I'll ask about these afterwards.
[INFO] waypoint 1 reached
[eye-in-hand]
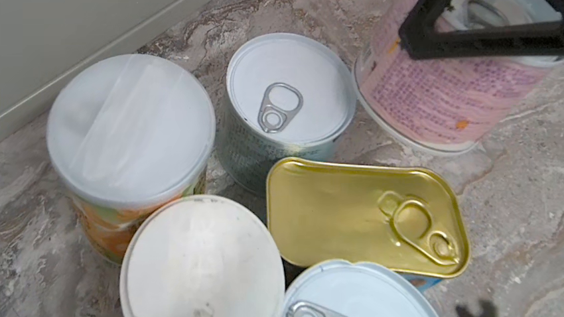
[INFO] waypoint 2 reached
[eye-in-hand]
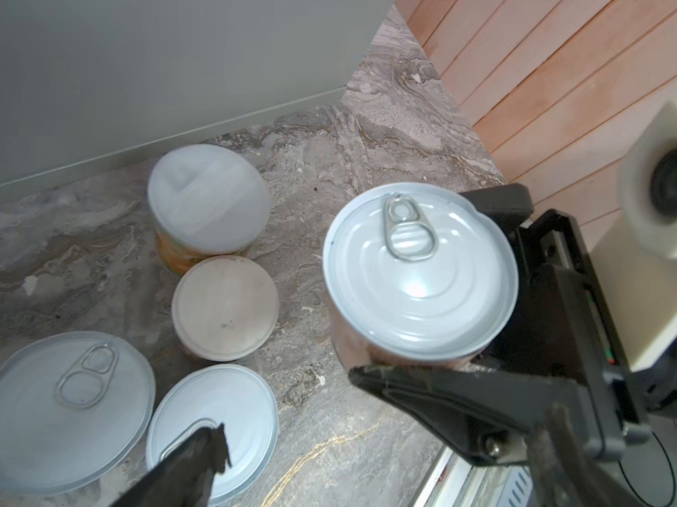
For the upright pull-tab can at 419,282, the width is 0.075 meters.
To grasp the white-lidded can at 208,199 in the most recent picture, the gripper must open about 0.075 meters.
